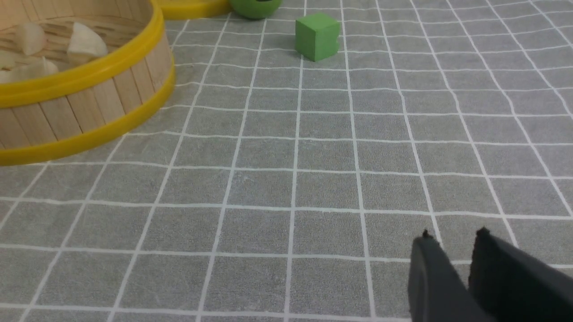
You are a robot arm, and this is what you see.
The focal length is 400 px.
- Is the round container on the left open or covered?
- Open at the top
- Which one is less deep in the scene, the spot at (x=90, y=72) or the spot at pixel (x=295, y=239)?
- the spot at pixel (x=295, y=239)
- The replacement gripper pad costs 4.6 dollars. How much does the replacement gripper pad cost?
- 4.6 dollars
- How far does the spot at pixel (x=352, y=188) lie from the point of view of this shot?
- 300 millimetres
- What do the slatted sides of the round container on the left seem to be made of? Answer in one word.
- Wood
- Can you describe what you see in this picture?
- A grey surface with a grid of pale lines holds a round yellow-rimmed container with whitish pieces in it, a small cube and a few partly visible objects, with dark gripper fingers at the bottom right.
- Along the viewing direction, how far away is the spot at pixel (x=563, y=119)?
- 364 millimetres
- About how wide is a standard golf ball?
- A standard golf ball is about 4.3 centimetres across.
